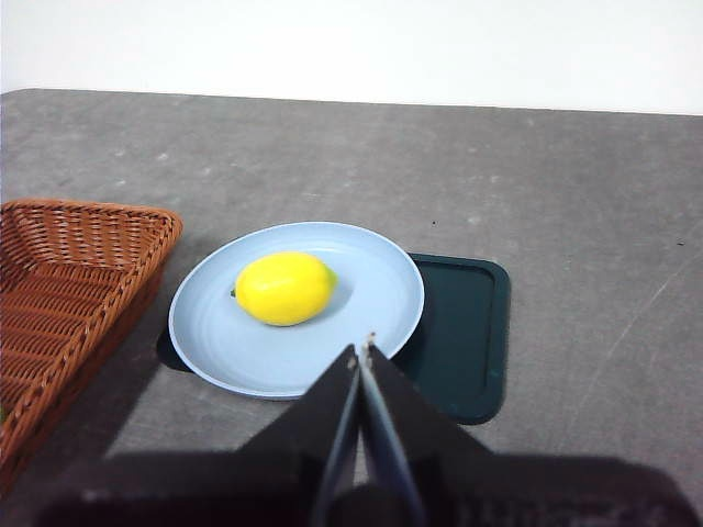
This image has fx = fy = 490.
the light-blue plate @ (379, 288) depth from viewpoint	41.9 cm
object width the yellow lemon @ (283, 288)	6.5 cm
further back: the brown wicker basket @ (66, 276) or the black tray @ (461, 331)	The brown wicker basket
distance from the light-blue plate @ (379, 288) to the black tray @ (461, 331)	7.7 cm
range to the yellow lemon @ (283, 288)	36.3 cm
